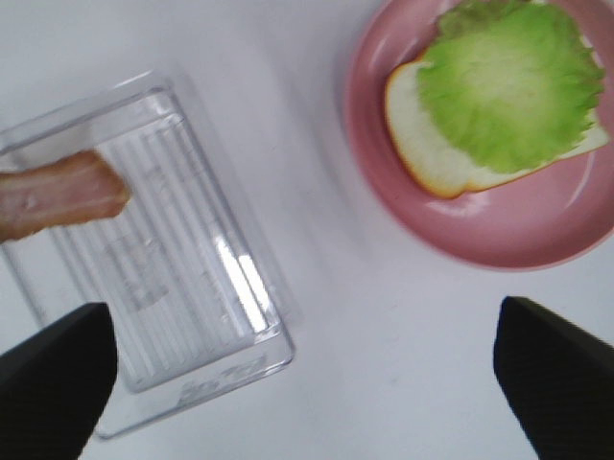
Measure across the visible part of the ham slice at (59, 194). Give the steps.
Physical size ≈ 4.2 cm
Edges: (52, 164), (66, 224)
Size in pixels = sqrt((66 - 52)^2 + (224 - 164)^2) = 62 px
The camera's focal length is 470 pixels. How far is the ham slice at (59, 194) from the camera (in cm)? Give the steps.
Depth = focal length * physical size / size in pixels = 470 * 4.2 / 62 = 31.8 cm
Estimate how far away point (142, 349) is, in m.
0.335
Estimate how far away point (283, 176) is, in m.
0.335
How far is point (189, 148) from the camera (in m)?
0.332
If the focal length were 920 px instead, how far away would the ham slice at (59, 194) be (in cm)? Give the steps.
Depth = focal length * physical size / size in pixels = 920 * 4.2 / 62 = 62.3 cm
